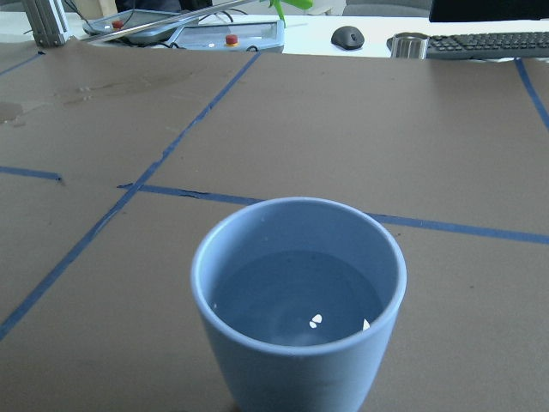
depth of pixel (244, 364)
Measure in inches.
Depth: 5 inches.
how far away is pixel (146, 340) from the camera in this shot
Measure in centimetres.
I'd say 24 centimetres.
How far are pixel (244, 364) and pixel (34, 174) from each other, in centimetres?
Best guess: 37 centimetres.
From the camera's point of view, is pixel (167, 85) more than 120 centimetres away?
no
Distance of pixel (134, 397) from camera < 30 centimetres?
yes
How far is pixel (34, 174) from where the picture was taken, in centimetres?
The depth is 40 centimetres.
